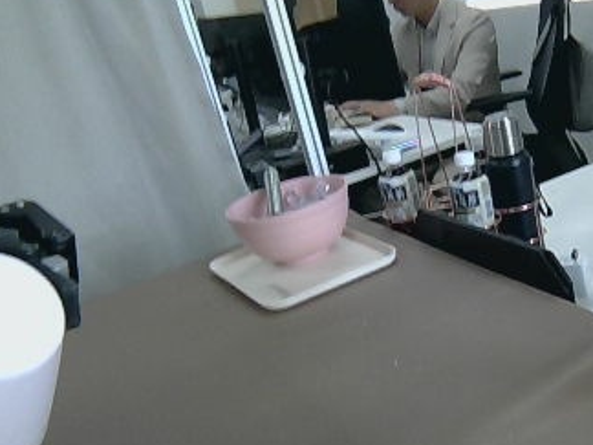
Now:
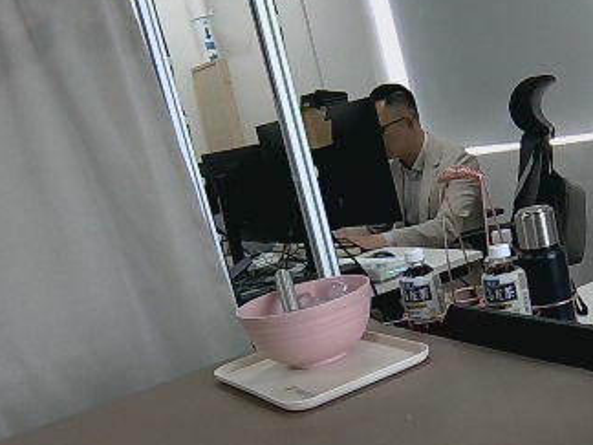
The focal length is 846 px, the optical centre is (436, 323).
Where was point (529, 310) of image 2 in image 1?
[491, 215]
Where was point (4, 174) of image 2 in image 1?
[18, 59]
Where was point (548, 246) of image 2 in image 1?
[512, 154]
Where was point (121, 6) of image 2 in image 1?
out of view
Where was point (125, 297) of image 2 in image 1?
[138, 175]
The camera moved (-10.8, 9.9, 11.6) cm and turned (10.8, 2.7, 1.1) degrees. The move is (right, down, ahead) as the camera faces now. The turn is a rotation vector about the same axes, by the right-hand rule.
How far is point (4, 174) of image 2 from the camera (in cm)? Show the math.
In image 1: (18, 59)
Lens distortion: small
With the camera's turn undone = (18, 59) rotated by (-10.8, -2.7, -1.1) degrees = (-19, 230)
Shift in y = 230 - 174 = 56 px
Pixels from centre = 230 - 323 = -93 px
Depth = (focal length × move down - pixels from centre × move ahead) / shift = (846 × 9.9 - (-93) × 11.6) / 56 = (8375.4 - (-1078.8)) / 56 = 9454.2 / 56 = 168.8 cm
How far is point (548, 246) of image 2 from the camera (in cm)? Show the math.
In image 1: (512, 154)
Lens distortion: small
With the camera's turn undone = (512, 154) rotated by (-10.8, -2.7, -1.1) degrees = (469, 315)
Shift in x = 469 - 548 = -79 px
Pixels from centre = 469 - 436 = 33 px
Depth = (focal length × move right - pixels from centre × move ahead) / shift = (846 × (-10.8) - 33 × 11.6) / (-79) = (-9136.8 - 382.8) / (-79) = -9519.6 / (-79) = 120.5 cm
